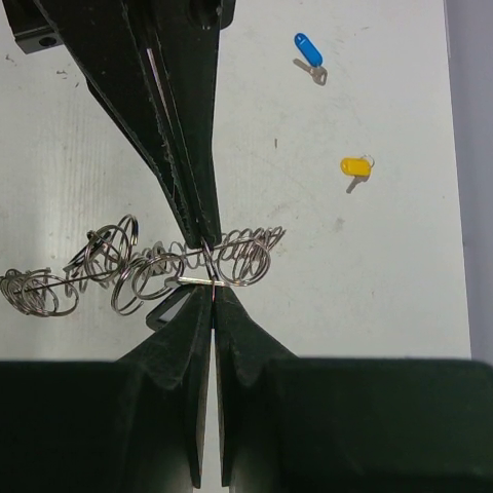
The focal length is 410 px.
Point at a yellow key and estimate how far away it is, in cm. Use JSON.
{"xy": [353, 166], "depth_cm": 52.6}
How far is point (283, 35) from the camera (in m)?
0.50
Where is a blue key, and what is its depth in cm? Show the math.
Pixel: (315, 59)
Endpoints: (297, 35), (320, 65)
Span in the image = √((320 - 297)² + (65 - 35)²) = 38 px
Actual span ≈ 4.7 cm
Depth = focal length × actual span / span in the image = 410 × 4.7 / 38 = 50.7 cm
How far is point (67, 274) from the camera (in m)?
0.34
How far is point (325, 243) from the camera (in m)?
0.49
